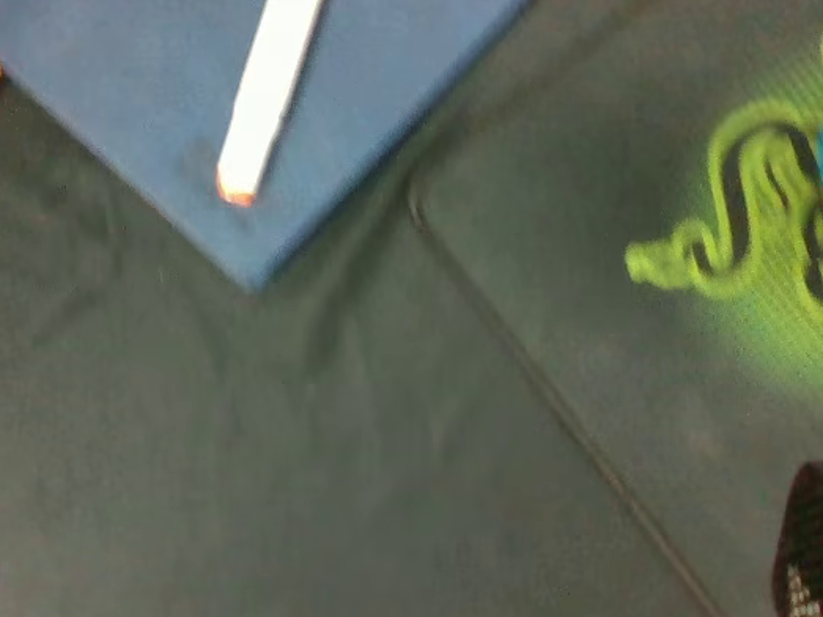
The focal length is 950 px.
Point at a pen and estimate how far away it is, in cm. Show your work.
Location: (280, 63)
Edge pixels: (249, 55), (301, 72)
Size in pixels = √((301 - 249)² + (72 - 55)²) = 55 px
Real size ≈ 2.1 cm
Depth = focal length × real size / size in pixels = 950 × 2.1 / 55 = 36.3 cm
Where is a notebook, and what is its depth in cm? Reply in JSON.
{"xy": [129, 41], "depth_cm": 38.0}
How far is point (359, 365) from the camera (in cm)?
39.6
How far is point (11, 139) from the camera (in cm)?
40.3
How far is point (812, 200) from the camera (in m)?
0.37
